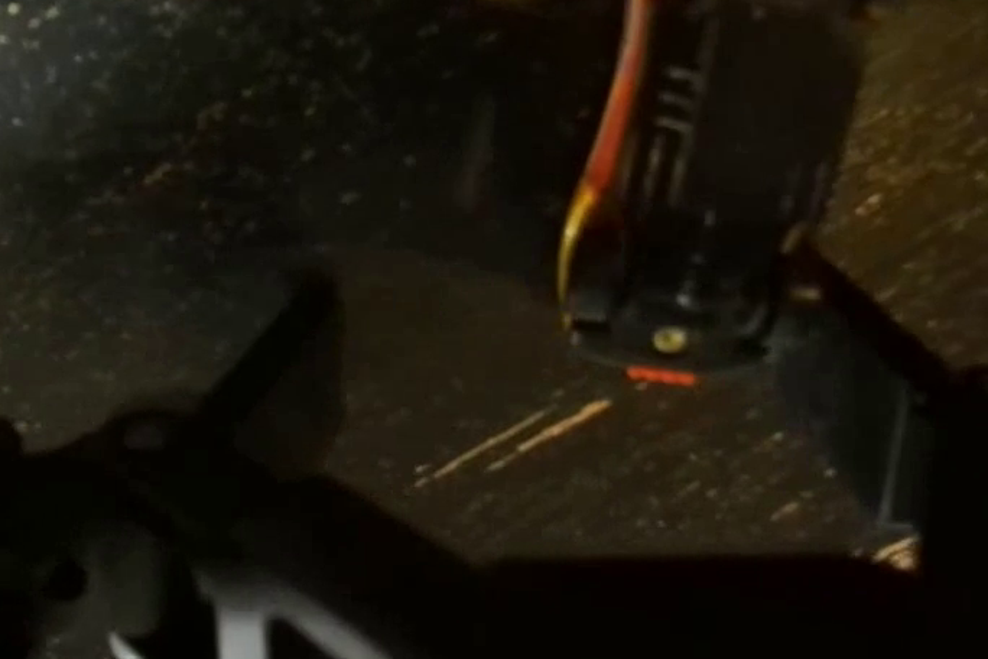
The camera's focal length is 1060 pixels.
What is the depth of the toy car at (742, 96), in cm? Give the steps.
Actual size ≈ 3.0 cm
Edges: (616, 66), (851, 123)
Size in the image = √((851 - 616)² + (123 - 66)²) = 242 px
Distance from the camera = focal length · actual size / size in the image = 1060 · 3.0 / 242 = 13.1 cm
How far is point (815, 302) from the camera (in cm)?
14.3
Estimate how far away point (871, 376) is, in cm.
14.6
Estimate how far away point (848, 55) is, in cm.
12.8
